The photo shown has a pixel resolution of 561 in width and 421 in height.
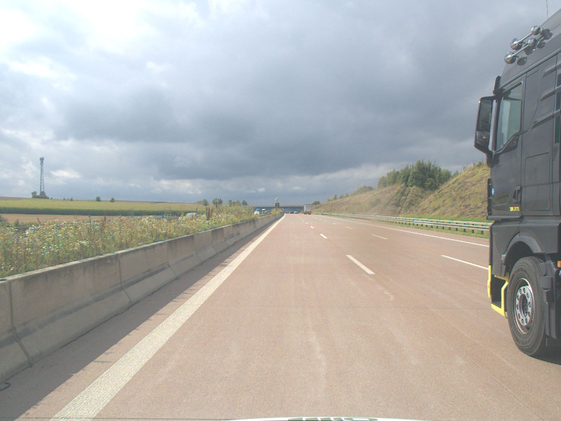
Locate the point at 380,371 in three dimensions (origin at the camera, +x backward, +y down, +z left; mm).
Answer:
(-5471, 1488, -972)

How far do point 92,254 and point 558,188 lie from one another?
6.27 metres

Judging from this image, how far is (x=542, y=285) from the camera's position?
231 inches

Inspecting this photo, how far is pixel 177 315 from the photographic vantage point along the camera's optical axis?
27.3 ft

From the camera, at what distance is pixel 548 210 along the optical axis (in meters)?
5.82

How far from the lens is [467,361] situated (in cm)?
579

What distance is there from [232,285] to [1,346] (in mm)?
6450

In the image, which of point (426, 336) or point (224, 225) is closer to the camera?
point (426, 336)

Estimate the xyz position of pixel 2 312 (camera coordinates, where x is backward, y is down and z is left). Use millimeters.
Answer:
(-5423, 905, 2600)

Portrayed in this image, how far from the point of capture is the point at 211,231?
19.5 meters

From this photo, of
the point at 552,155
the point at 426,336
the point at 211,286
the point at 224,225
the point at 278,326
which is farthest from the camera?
the point at 224,225

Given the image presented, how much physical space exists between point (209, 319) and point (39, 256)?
2396 millimetres

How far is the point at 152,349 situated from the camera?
6.33 m

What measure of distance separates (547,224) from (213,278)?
816cm

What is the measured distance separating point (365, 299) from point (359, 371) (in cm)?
454

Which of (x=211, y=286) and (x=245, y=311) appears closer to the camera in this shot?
(x=245, y=311)

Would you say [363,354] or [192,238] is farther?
[192,238]

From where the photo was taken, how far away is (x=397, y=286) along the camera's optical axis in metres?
11.6

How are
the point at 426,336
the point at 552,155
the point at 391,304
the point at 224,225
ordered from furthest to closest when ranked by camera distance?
the point at 224,225, the point at 391,304, the point at 426,336, the point at 552,155

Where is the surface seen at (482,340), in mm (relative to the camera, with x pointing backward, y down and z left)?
(-6793, 1509, -2453)

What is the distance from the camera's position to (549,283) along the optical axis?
5792 millimetres

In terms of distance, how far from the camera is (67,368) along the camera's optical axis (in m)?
5.54

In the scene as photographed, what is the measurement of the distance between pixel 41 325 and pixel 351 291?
20.2 ft
